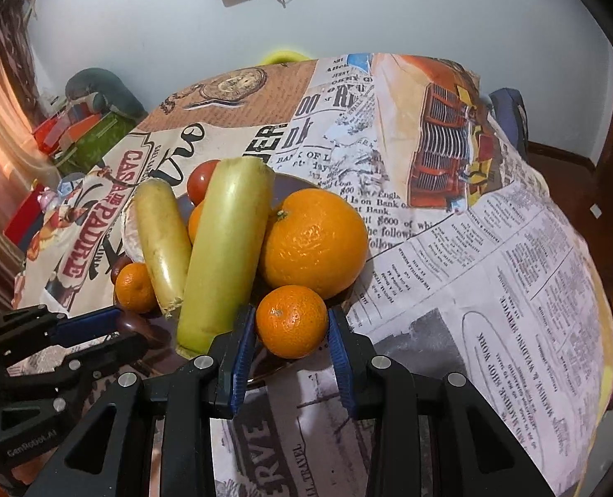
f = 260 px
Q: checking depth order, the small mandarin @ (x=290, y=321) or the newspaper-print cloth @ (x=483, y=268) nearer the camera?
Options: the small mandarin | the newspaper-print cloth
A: the small mandarin
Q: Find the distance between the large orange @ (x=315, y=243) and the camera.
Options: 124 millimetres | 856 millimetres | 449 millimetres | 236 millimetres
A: 124 millimetres
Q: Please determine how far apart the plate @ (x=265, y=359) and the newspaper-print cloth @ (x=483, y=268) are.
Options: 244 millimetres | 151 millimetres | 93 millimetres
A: 151 millimetres
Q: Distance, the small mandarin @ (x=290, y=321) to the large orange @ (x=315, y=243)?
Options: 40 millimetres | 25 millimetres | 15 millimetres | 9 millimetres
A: 40 millimetres
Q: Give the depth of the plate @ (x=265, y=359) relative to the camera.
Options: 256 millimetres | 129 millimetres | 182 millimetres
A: 129 millimetres
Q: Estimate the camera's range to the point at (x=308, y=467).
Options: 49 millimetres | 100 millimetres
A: 100 millimetres
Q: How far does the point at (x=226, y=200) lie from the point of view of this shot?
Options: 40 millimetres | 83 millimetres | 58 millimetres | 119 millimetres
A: 119 millimetres
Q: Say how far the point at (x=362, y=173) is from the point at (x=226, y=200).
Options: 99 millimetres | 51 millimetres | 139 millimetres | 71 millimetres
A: 139 millimetres
